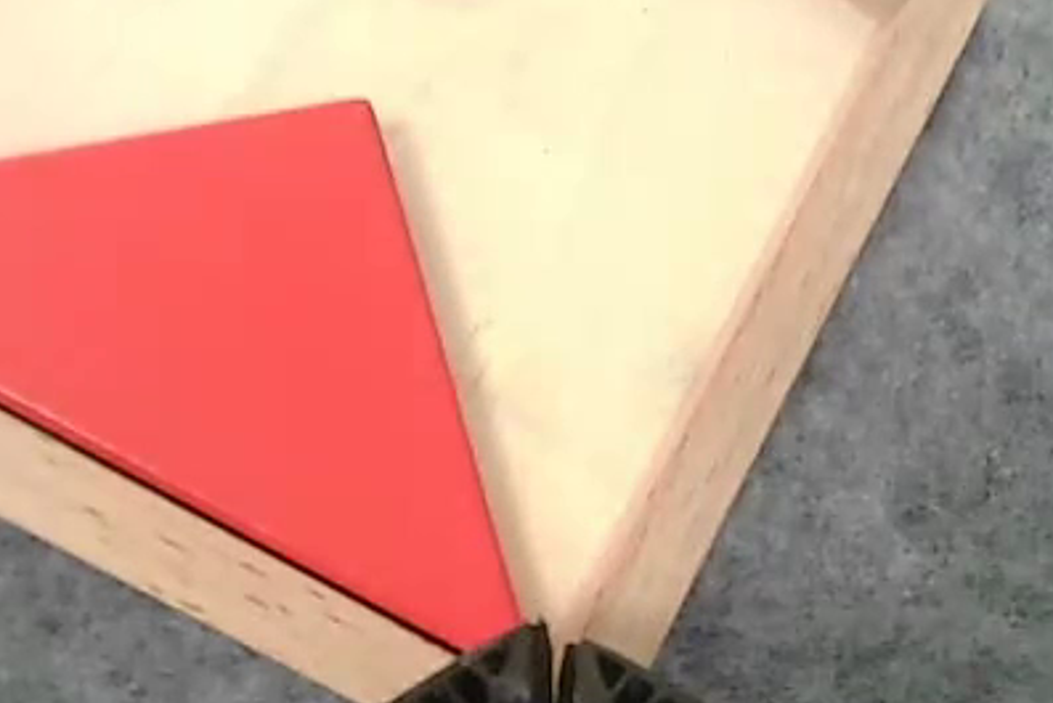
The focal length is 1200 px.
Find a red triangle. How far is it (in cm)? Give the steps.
Pixel: (197, 303)
Edge pixels: (118, 465), (309, 110)
Apparent size = √((309 − 118)² + (465 − 110)²) = 403 px
Real size ≈ 4.4 cm
Distance from the camera = focal length × real size ÷ apparent size = 1200 × 4.4 ÷ 403 = 13.1 cm
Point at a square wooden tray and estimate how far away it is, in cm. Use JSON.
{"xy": [653, 62], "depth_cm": 15.6}
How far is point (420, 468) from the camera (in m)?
0.13
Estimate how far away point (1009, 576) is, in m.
0.16
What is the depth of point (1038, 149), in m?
0.17
